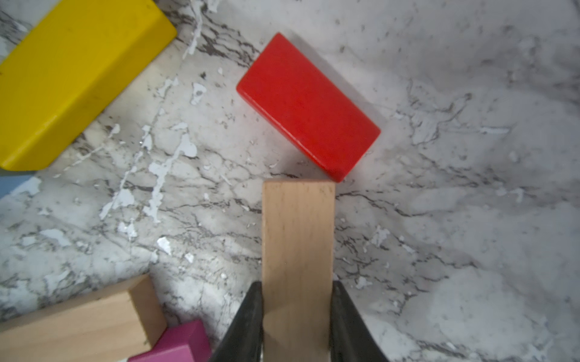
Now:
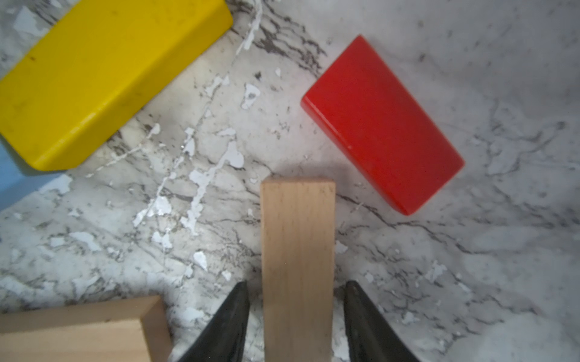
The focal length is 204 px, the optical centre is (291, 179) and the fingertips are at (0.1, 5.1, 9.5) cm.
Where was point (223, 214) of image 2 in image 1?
[182, 201]
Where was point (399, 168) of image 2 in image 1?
[324, 140]
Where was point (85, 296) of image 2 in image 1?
[57, 291]
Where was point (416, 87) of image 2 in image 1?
[340, 73]
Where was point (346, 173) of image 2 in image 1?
[289, 153]
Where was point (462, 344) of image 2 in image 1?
[414, 303]
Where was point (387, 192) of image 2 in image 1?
[319, 163]
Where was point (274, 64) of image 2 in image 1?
[216, 65]
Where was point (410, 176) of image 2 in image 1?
[335, 147]
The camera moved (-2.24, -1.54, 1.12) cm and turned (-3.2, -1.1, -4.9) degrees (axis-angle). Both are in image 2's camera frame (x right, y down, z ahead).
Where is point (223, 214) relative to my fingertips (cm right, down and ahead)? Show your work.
In image 1: (182, 201)
Lens distortion: small
Corrected for the turn = (182, 201) rotated by (3.2, 1.1, 4.9) degrees = (186, 180)
Shift in x = 186 - 223 = -37 px
Pixels from centre = 186 - 291 = -105 px
Depth = (focal length * move right - pixels from centre * move ahead) / shift = (204 * (-2.24) - (-105) * 1.12) / (-37) = (-456.96 - (-117.6)) / (-37) = -339.36 / (-37) = 9.2 cm
Right of the camera = (x - centre x) * depth / focal length = (223 - 291) * 9.2 / 204 = -3.1 cm
Down from the camera = (y - centre y) * depth / focal length = (214 - 179) * 9.2 / 204 = 1.6 cm
From the fingertips = (right, down, depth) - fingertips = (-3.1, 1.6, 9.2) - (0.1, 5.1, 9.5) = (-3.2, -3.5, -0.3) cm
Between the fingers? no
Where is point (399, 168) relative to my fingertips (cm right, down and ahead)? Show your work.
In image 1: (324, 140)
Lens distortion: small
Corrected for the turn = (324, 140) rotated by (3.2, 1.1, 4.9) degrees = (332, 131)
Shift in x = 332 - 399 = -67 px
Pixels from centre = 332 - 291 = 41 px
Depth = (focal length * move right - pixels from centre * move ahead) / shift = (204 * (-2.24) - 41 * 1.12) / (-67) = (-456.96 - 45.92) / (-67) = -502.88 / (-67) = 7.5 cm
Right of the camera = (x - centre x) * depth / focal length = (399 - 291) * 7.5 / 204 = 4.0 cm
Down from the camera = (y - centre y) * depth / focal length = (168 - 179) * 7.5 / 204 = -0.4 cm
From the fingertips = (right, down, depth) - fingertips = (4.0, -0.4, 7.5) - (0.1, 5.1, 9.5) = (3.9, -5.5, -2.0) cm
Between the fingers? no
